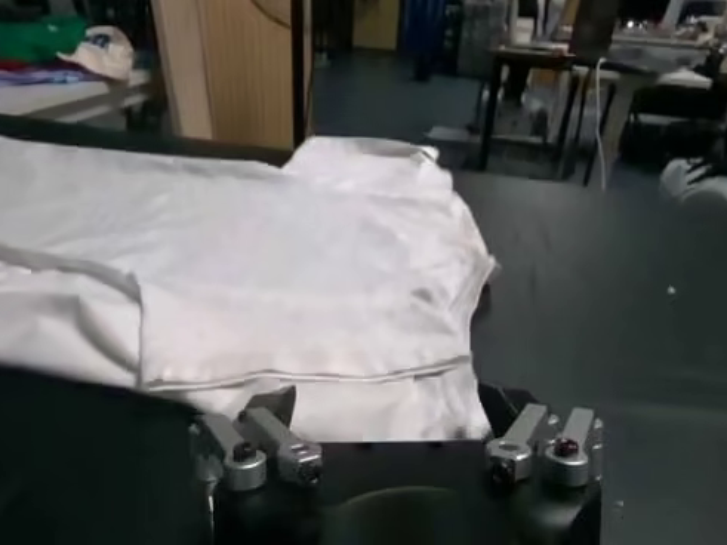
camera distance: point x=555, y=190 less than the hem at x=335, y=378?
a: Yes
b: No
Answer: b
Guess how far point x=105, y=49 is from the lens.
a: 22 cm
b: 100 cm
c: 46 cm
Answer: b
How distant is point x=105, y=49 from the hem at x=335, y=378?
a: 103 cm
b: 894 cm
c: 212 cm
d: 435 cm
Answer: a
